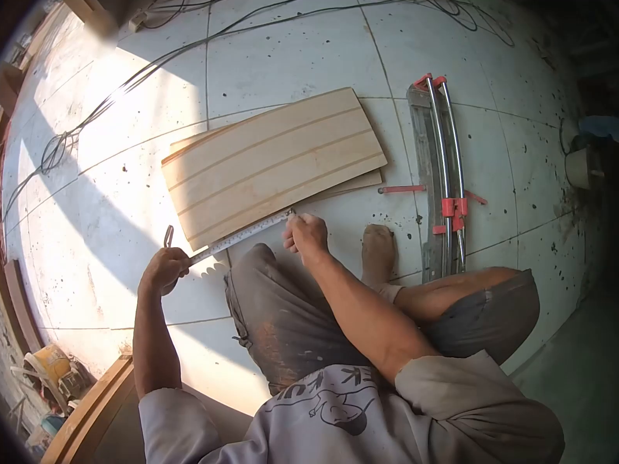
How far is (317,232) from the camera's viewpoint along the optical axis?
42.9 cm

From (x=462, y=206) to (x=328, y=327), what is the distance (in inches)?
18.10

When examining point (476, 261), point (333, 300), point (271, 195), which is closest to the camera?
point (333, 300)

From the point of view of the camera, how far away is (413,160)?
0.596 meters

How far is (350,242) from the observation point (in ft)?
1.935

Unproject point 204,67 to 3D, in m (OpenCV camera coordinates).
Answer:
(-0.303, -0.456, 0.505)

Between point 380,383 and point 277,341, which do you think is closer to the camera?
point 380,383

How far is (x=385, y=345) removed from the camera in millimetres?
293

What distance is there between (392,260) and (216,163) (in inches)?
19.22

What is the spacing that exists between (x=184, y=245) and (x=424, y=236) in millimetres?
644

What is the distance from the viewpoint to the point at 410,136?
1.940 feet

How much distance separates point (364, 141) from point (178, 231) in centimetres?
50.8

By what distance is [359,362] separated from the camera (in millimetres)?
376

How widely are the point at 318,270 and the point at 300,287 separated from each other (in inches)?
2.70

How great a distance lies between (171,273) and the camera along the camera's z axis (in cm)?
39.8

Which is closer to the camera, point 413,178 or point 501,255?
point 413,178

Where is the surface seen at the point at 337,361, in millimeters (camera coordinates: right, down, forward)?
(48, 233, 385)

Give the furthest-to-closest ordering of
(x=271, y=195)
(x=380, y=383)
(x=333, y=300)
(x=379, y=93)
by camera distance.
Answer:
(x=379, y=93), (x=271, y=195), (x=333, y=300), (x=380, y=383)

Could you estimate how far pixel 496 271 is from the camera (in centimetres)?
28.9

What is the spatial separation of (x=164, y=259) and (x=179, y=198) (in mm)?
159

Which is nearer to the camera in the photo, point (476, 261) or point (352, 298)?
point (352, 298)

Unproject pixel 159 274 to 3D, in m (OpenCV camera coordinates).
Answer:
(-0.274, 0.075, 0.369)

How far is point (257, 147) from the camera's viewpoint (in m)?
0.500
